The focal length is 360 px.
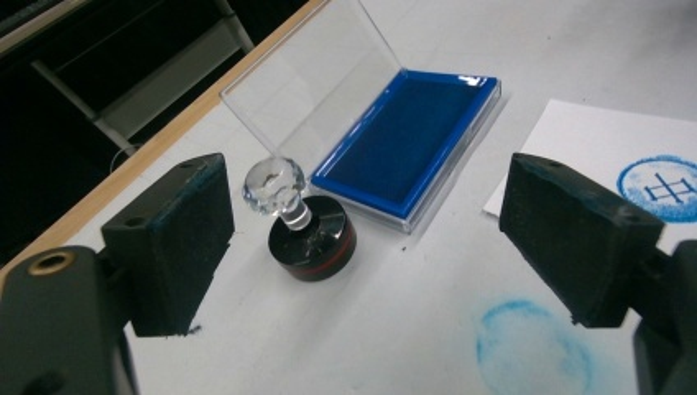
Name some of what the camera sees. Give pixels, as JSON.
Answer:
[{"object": "clear faceted knob", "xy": [273, 183]}]

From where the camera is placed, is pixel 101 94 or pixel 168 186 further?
pixel 101 94

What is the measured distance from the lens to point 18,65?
109.7 centimetres

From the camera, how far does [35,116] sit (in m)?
1.312

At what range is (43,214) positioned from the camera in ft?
4.768

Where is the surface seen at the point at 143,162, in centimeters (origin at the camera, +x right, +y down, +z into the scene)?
(-25.0, -4.4, 43.2)

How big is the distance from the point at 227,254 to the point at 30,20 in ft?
4.064

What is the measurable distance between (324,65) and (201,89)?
1.655 meters

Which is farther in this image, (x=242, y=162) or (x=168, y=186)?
(x=242, y=162)

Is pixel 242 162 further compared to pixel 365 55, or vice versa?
pixel 242 162

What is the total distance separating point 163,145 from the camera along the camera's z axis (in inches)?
17.44

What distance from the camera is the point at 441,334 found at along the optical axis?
0.177 metres

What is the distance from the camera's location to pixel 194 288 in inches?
3.21

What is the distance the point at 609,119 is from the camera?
0.222 metres

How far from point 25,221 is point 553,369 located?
6.167 ft

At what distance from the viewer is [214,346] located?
0.218 m

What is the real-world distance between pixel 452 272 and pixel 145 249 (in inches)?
6.41

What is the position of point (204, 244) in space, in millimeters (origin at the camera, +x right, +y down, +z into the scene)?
(-35, 11, 87)
